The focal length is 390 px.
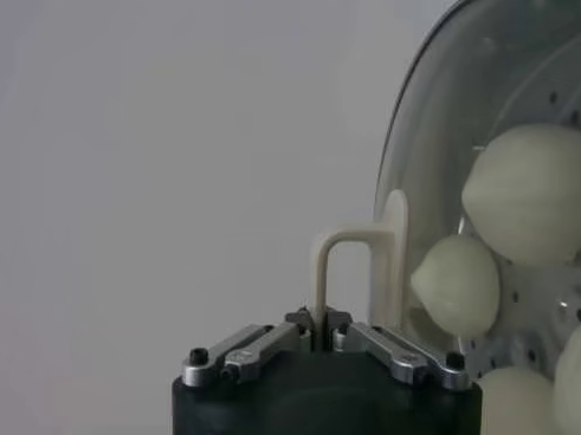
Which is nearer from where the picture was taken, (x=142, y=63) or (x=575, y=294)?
(x=575, y=294)

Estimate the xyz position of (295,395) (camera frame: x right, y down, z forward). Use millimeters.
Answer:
(2, 65, 141)

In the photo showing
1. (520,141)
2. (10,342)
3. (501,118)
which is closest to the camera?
(520,141)

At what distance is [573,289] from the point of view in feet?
0.685

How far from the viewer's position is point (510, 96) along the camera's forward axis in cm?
23.9

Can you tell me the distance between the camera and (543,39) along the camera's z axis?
0.200 m

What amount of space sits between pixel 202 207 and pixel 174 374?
0.803 feet

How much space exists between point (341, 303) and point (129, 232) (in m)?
0.310

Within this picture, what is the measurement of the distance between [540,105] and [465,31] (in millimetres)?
66

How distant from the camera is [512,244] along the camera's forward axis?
205 mm

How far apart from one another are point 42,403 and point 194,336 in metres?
0.245

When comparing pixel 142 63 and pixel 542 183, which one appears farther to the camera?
pixel 142 63

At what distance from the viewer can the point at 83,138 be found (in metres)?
0.519

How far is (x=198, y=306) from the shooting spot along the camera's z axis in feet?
1.805

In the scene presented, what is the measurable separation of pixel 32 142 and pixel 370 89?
1.493ft

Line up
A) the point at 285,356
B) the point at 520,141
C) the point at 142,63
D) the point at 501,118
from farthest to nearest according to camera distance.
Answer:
the point at 142,63
the point at 501,118
the point at 520,141
the point at 285,356

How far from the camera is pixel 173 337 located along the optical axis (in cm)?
55.4

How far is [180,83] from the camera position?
0.519 m

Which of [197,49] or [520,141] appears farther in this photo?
[197,49]

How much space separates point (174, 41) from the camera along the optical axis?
514 mm

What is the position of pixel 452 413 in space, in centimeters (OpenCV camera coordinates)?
(5.8, 7.0, 13.5)

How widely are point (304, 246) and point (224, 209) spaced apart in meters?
0.122

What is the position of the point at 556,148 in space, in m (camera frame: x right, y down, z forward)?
(0.131, -0.034, 0.188)
